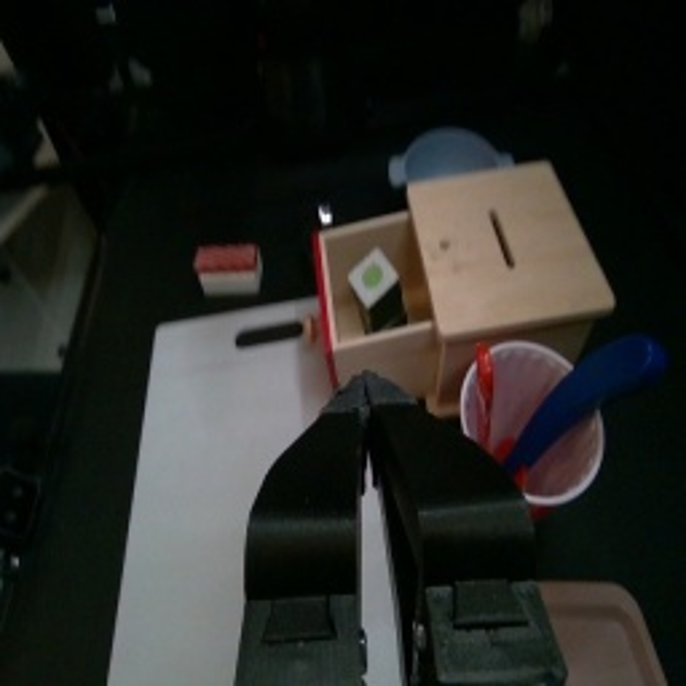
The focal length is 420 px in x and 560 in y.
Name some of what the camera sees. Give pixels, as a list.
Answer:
- blue knife [590,384]

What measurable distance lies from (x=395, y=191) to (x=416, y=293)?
0.477ft

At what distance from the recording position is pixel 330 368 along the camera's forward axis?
0.401m

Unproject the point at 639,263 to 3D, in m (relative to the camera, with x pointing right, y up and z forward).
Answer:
(0.351, 0.072, 0.496)

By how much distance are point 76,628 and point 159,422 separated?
0.148m

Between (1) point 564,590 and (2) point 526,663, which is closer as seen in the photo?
(2) point 526,663

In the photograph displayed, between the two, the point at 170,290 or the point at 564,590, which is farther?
the point at 170,290

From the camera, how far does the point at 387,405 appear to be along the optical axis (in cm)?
11.5

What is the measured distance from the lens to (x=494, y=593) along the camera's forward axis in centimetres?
7.0

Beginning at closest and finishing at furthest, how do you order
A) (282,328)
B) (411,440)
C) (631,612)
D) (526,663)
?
(526,663) < (411,440) < (631,612) < (282,328)

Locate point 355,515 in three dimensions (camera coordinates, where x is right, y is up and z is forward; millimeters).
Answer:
(2, -22, 73)

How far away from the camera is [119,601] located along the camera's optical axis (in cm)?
36.4

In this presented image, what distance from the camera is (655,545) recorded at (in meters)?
0.368

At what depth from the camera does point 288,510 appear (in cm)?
7.4

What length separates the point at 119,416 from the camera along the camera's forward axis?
0.435 meters

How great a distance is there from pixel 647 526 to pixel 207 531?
40.0cm

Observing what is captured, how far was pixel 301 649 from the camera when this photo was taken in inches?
2.56

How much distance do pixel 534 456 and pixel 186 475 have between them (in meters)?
0.312
